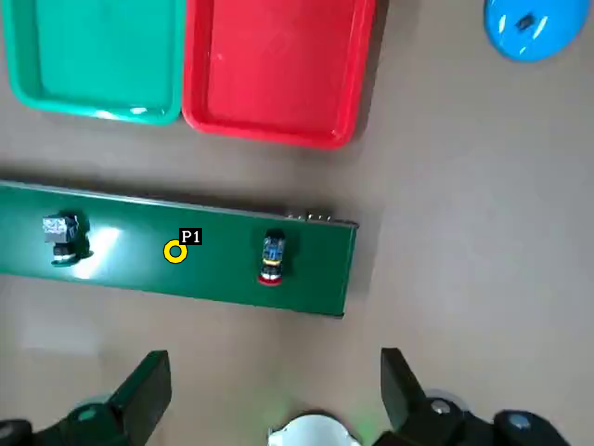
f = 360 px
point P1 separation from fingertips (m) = 0.449
